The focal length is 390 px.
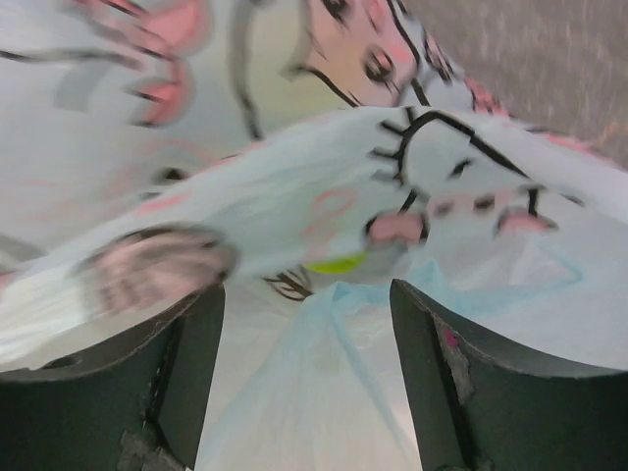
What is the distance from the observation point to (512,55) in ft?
0.99

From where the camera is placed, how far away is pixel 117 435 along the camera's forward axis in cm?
6.7

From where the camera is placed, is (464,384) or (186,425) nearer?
(464,384)

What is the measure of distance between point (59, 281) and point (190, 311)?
0.05 meters

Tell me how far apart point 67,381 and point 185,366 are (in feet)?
0.16

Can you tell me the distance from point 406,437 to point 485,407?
11.55 inches

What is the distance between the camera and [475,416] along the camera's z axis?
74 millimetres

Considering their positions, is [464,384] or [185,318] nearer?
[464,384]

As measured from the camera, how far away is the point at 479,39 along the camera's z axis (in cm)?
29.5

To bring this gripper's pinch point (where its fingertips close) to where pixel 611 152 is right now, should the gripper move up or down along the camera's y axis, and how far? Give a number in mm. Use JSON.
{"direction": "up", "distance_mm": 96}

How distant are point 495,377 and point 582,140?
13.86 inches

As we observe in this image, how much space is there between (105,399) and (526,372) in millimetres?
70

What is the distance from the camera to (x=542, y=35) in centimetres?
30.4

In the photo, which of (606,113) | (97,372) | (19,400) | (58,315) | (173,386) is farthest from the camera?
(606,113)

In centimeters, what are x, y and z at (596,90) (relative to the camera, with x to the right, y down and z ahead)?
(24.2, -12.4, 32.4)

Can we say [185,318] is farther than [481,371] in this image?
Yes

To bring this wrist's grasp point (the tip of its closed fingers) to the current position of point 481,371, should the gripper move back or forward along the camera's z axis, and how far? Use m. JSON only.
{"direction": "back", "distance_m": 0.077}

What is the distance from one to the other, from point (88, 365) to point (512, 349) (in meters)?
0.09

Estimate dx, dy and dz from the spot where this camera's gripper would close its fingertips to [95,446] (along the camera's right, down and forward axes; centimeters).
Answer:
(-3.4, 1.4, -8.6)

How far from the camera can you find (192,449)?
0.360ft

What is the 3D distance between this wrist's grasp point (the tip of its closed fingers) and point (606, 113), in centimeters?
34.1

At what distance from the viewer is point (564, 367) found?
0.213ft

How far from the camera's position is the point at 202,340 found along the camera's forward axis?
0.12m

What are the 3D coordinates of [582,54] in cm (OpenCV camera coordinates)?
(22.4, -15.1, 31.4)

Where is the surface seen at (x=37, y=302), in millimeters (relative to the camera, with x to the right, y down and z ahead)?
(-89, 21, 123)

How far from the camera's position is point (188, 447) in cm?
10.6

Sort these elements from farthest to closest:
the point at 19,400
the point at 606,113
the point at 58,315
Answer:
the point at 606,113 > the point at 58,315 > the point at 19,400
